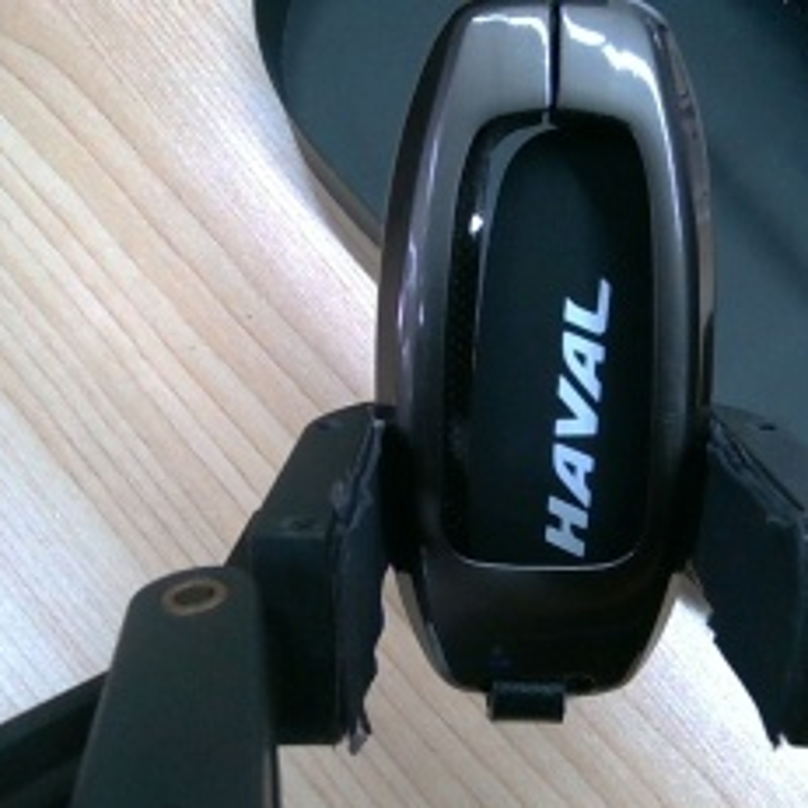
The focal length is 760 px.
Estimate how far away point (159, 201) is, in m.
0.228
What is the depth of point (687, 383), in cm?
8.9
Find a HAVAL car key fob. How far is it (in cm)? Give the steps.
Position in the image: (543, 288)
Edges: (379, 358), (701, 358)
Size in the image = 701 - 379 = 322 px
Real size ≈ 3.8 cm
Depth = focal length · real size / size in the image = 760 · 3.8 / 322 = 9.0 cm
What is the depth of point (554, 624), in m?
0.093
